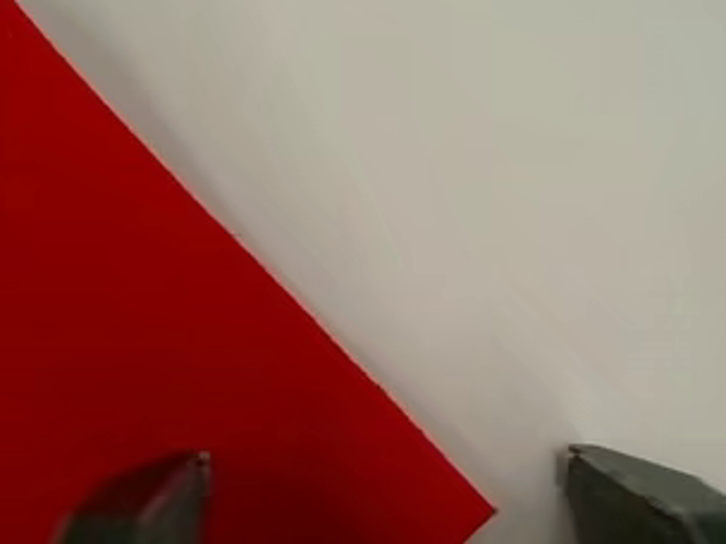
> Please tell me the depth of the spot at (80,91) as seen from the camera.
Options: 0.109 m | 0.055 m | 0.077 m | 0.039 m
0.109 m
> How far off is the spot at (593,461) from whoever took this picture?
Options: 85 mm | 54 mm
85 mm
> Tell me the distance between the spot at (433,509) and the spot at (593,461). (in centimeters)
1.9 cm.
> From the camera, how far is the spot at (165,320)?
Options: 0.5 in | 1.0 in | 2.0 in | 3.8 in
3.8 in
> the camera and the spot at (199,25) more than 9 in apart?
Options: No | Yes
No
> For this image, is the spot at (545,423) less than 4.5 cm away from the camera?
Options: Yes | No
No
